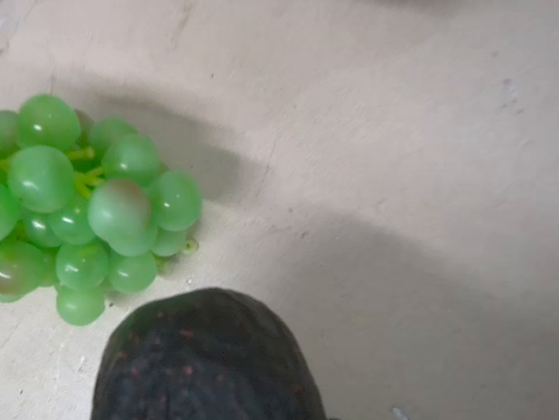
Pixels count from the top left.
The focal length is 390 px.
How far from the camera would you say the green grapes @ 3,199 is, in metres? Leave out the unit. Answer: 0.100
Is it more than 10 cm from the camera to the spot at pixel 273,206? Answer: yes
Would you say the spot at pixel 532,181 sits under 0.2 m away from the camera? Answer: yes
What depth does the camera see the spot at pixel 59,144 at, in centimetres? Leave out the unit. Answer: 11.6
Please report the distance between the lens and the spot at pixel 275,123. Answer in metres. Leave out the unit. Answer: 0.167
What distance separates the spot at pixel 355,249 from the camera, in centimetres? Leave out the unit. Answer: 15.4
